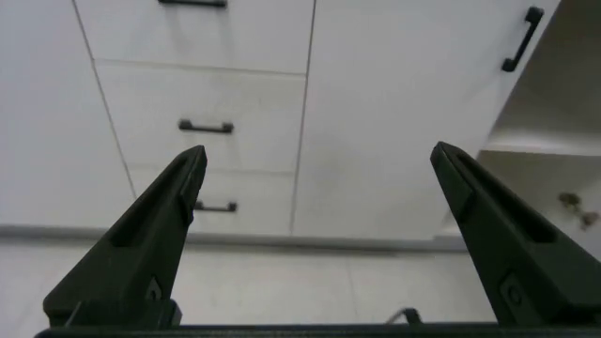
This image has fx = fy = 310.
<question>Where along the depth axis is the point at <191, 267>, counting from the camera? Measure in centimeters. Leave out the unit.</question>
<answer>82.8</answer>
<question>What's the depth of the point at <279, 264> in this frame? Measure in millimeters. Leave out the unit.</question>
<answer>861</answer>
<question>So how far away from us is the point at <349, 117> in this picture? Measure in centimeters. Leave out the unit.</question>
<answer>60.7</answer>
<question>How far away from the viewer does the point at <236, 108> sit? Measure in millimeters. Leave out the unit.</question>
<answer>587</answer>
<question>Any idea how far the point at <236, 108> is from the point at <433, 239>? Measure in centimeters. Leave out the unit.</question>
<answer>64.8</answer>
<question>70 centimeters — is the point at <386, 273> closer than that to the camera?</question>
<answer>nope</answer>
